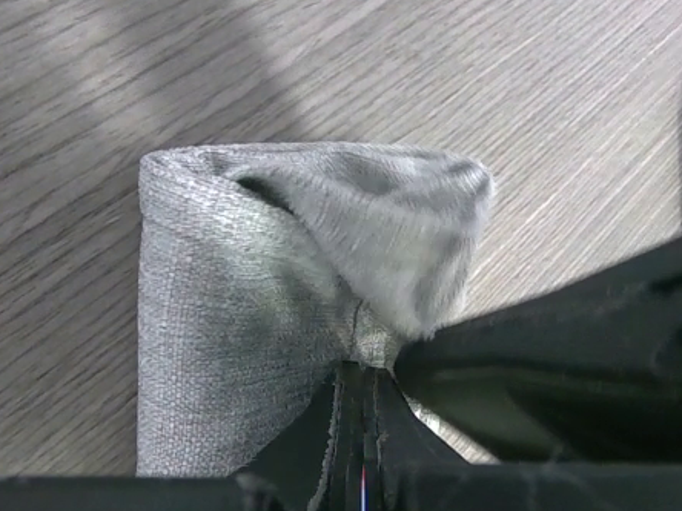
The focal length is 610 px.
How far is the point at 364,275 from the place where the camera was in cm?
15.0

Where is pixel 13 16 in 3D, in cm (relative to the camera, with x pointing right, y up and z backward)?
(-5.4, 3.9, -10.5)

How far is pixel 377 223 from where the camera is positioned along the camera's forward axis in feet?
0.49

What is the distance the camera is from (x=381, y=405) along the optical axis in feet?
0.36

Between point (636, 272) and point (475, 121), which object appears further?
point (475, 121)

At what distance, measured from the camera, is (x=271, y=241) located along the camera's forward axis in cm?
13.6

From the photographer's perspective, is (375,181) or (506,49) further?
(506,49)

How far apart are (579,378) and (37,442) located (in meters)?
0.10

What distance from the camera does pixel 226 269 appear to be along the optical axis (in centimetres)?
13.1

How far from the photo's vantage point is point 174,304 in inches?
5.05

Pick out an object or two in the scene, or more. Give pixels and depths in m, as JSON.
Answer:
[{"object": "cloth", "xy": [297, 284], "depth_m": 0.142}]

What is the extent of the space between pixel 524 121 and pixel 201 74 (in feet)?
0.36

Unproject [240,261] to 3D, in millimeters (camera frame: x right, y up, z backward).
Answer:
(-22, -1, -132)

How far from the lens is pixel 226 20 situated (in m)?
0.13

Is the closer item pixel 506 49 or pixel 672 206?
pixel 506 49

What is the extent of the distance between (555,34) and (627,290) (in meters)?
0.13

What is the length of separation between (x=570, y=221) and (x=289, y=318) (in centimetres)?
12.7

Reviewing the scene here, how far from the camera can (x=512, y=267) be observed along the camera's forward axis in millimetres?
203
